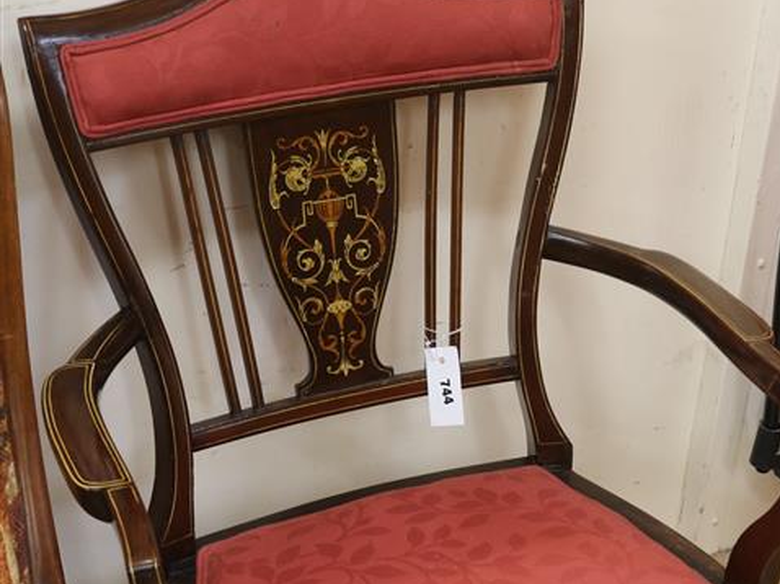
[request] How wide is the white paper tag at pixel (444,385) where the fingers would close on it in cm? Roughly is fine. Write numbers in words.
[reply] Three centimetres.
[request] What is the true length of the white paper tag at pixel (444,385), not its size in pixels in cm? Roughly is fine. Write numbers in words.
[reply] Seven centimetres.
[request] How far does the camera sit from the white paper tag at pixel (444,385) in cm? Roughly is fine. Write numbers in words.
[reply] One hundred eighty centimetres.
